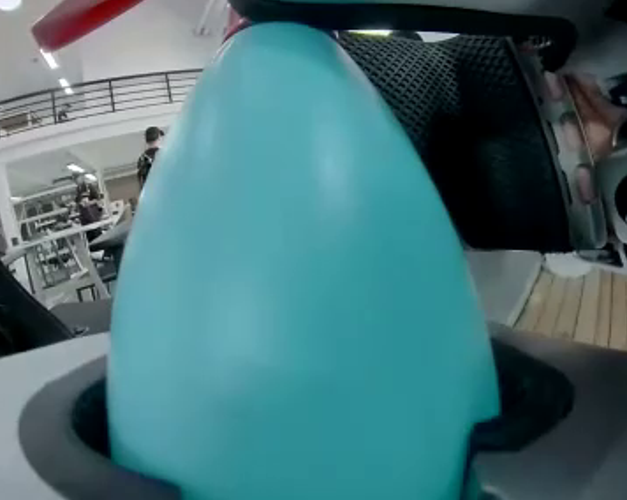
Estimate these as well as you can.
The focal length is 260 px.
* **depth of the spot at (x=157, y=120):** 461 cm
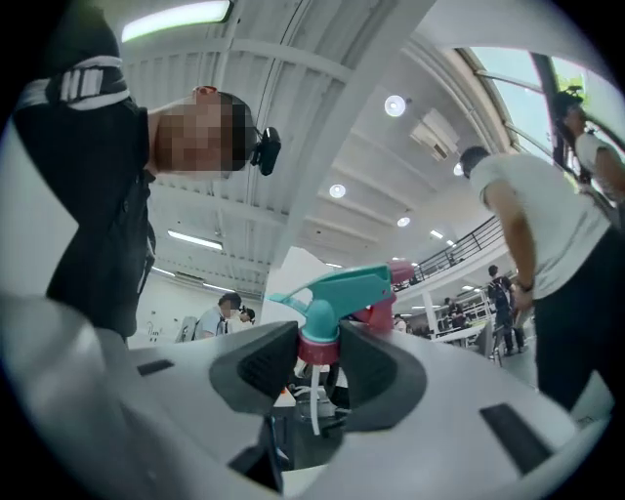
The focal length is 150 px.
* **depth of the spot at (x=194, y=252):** 335 cm
